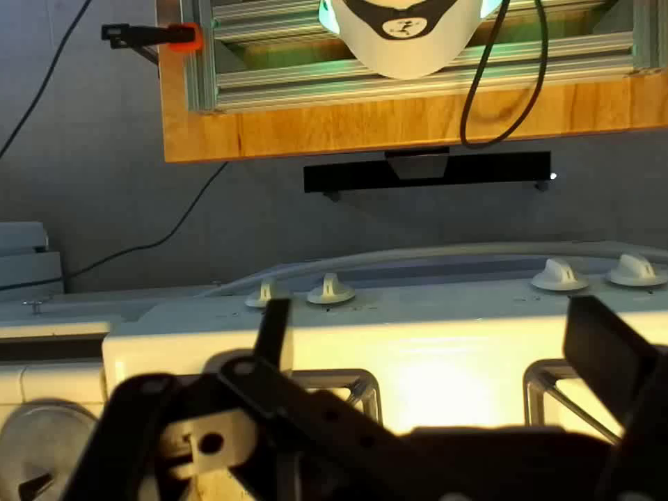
Q1. Is the spot at pixel (455, 465) nearer to the camera than the spot at pixel (561, 104), or the other way round?
A1. the spot at pixel (455, 465)

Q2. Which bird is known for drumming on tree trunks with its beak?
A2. The woodpecker is known for drumming on tree trunks with its beak.

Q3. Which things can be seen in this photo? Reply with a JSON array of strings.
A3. ["white stove", "stove knobs", "burner grates", "black gripper", "wooden tabletop", "metal rails", "black cables", "round metal lid", "grey floor"]

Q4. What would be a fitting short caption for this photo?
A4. Gripper above a white stove

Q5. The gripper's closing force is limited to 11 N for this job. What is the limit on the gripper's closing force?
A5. 11 N

Q6. How far does the round silvery-grey metal lid seen at (41, 442) lie from the point of view of this shot?
A6. 56.8 cm

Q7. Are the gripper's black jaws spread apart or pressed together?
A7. Spread apart

